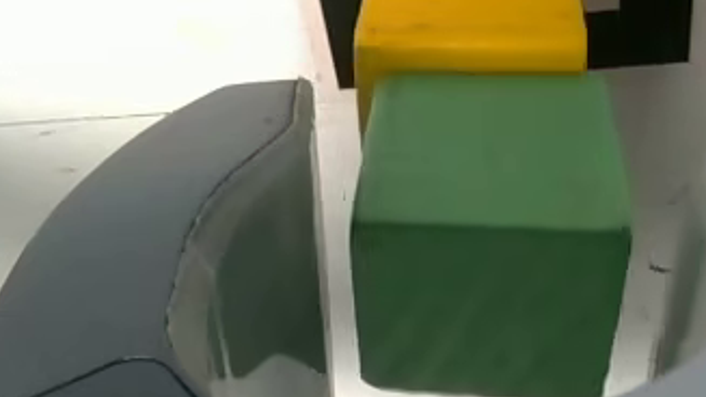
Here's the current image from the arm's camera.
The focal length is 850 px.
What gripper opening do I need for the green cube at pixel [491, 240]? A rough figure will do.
4 cm
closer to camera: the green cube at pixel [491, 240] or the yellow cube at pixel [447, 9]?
The green cube
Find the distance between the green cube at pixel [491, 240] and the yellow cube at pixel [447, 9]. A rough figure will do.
5 cm
